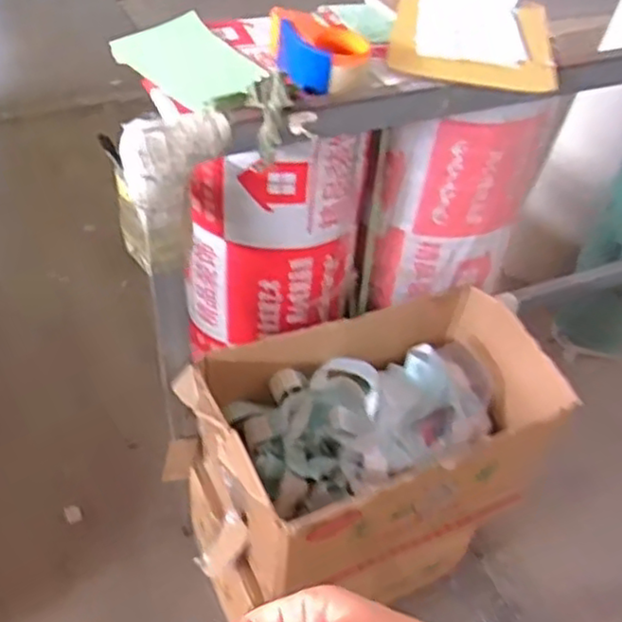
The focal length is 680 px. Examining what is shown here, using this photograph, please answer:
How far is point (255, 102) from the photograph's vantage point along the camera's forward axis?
31.73 inches

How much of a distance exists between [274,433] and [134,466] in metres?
0.58

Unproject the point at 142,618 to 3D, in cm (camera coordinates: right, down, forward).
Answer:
(-34.3, 62.6, 133.4)

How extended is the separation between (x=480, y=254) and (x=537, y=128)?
0.802 feet

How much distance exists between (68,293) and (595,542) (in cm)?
168.0

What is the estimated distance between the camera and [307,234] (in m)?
1.04

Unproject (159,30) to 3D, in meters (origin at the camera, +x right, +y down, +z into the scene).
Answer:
(-0.210, -0.383, 0.946)

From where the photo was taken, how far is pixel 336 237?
106.9 cm

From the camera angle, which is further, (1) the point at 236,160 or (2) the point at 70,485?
(2) the point at 70,485

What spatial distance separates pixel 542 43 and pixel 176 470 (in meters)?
0.93

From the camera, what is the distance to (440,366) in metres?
1.22

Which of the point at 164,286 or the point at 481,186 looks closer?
the point at 164,286

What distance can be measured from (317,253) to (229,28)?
35.2cm

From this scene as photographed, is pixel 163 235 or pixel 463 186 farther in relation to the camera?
pixel 463 186

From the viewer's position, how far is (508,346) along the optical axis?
1.17 m

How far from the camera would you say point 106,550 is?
4.626 ft

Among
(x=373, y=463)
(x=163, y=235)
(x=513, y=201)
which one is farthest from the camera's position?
(x=513, y=201)

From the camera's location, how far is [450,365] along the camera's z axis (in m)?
1.26

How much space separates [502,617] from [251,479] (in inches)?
30.87

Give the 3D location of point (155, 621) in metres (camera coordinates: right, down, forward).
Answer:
(-0.315, 0.630, 1.331)

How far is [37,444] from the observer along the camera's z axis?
153.8 cm

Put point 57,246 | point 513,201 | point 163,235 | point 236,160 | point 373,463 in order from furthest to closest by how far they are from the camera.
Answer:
point 57,246, point 513,201, point 373,463, point 236,160, point 163,235

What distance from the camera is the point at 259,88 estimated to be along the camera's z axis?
0.80 meters
